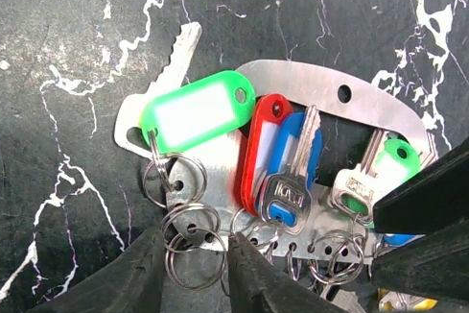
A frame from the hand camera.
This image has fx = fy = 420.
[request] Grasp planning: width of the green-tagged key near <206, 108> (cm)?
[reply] I'd say 2.1 centimetres.
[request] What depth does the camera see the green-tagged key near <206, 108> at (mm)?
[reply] Maybe 152 millimetres.
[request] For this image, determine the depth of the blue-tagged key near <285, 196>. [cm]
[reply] Estimated at 16.0 centimetres.
